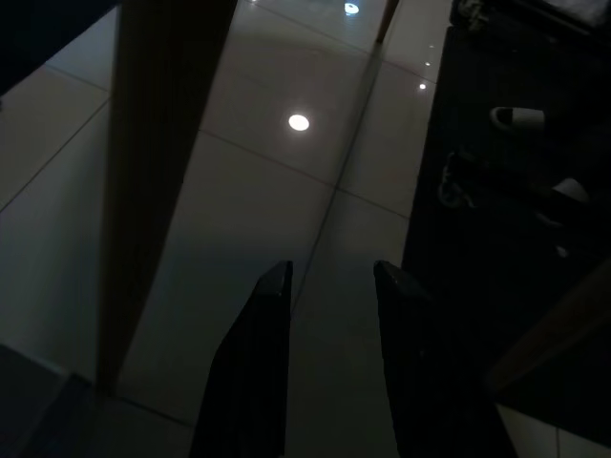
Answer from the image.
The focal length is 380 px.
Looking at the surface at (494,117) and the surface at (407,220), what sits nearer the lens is the surface at (407,220).
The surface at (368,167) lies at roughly 0.930 m from the camera.
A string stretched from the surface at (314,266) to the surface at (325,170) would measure 0.247 m.
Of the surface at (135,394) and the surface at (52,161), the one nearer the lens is the surface at (135,394).
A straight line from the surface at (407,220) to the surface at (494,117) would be 0.543 m long.
